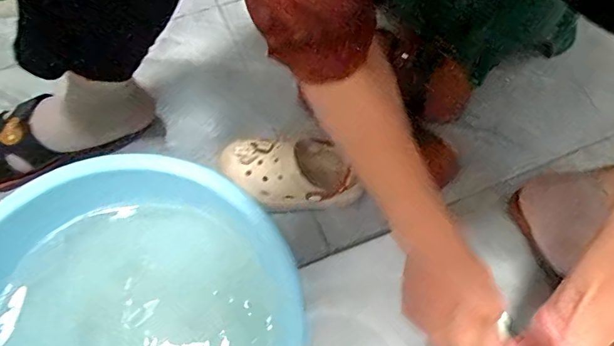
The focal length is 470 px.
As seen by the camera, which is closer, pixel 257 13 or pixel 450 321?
pixel 257 13

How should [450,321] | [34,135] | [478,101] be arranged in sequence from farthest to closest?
[478,101] > [34,135] > [450,321]

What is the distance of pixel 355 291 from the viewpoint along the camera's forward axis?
55.4cm

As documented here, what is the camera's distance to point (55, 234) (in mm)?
488

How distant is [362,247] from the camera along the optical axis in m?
0.56

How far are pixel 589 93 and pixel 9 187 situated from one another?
77.3 centimetres

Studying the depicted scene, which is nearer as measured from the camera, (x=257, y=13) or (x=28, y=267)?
(x=257, y=13)

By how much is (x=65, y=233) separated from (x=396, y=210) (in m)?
0.34

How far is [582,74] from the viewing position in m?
0.68

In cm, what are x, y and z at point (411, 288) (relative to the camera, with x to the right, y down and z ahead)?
(8.8, 9.7, 39.8)

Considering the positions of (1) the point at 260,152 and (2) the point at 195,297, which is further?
(1) the point at 260,152

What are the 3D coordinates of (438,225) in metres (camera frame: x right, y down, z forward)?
(0.112, 0.044, 0.403)

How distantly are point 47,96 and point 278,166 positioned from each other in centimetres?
29.1

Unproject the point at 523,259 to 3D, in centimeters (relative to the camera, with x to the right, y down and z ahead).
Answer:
(25.3, 10.1, 55.5)

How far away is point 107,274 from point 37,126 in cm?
18.4

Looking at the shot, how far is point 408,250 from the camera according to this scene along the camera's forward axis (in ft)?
1.34

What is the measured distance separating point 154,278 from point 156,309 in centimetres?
3.1

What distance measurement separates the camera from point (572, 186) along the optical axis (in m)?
0.53

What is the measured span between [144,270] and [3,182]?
8.15 inches

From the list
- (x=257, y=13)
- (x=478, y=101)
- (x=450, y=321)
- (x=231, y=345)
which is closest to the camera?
(x=257, y=13)

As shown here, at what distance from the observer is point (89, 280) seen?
486mm

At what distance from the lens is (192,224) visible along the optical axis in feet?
1.64

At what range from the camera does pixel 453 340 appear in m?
0.37
